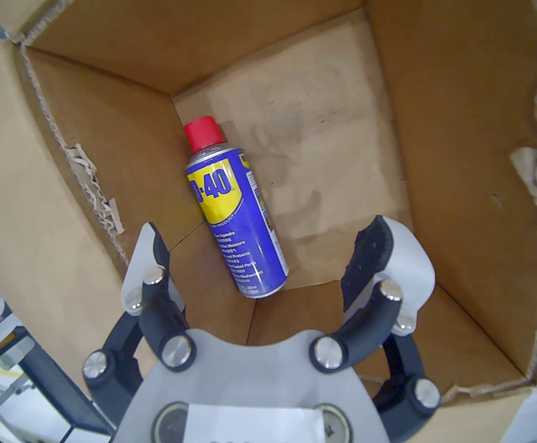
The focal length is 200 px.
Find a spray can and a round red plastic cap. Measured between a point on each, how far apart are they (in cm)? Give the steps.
Spray can: at (220, 177), depth ≈ 18.3 cm
Round red plastic cap: at (202, 131), depth ≈ 18.9 cm
Gap across the image ≈ 4.9 cm
Depth gap = 18.9 − 18.3 = 0.6 cm
Total distance = √(gap across the image² + depth gap²) = √(4.9² + 0.6²) = 4.9 cm
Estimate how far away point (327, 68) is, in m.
0.195
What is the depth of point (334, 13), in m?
0.170
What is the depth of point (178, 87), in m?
0.210
